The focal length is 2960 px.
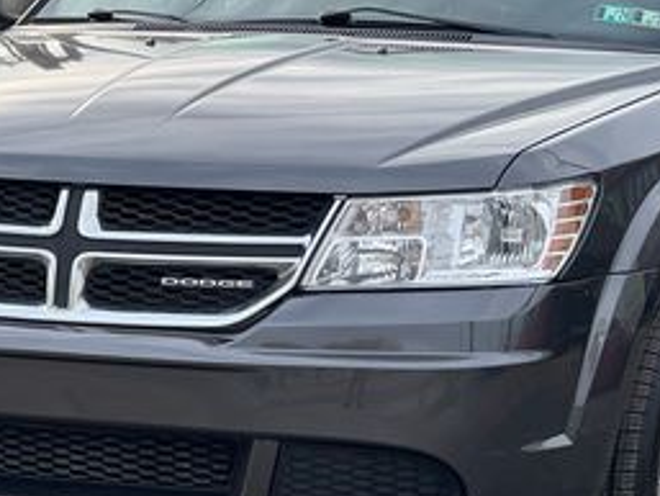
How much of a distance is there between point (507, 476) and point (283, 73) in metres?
1.05

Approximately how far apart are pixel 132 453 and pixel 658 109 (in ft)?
4.24

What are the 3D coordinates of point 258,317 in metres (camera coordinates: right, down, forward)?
(-0.13, 0.12, 5.27)

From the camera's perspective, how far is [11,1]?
7261 mm

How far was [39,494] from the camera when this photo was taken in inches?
216

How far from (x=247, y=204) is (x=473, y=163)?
422 millimetres

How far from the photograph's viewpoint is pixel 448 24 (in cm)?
646

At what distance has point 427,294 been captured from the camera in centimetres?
531

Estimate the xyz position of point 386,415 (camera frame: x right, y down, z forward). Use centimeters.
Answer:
(10, 30, 527)

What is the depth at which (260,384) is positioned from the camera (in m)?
5.25

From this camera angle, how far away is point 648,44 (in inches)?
249

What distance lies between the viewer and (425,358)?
5.26m

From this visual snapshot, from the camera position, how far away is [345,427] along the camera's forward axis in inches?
208

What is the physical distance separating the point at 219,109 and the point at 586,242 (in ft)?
2.46

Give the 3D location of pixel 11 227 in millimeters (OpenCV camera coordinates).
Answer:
(-586, -38, 5460)

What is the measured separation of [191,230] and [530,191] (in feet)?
2.06

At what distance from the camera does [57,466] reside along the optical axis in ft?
18.0

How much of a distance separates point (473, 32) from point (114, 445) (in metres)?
1.47
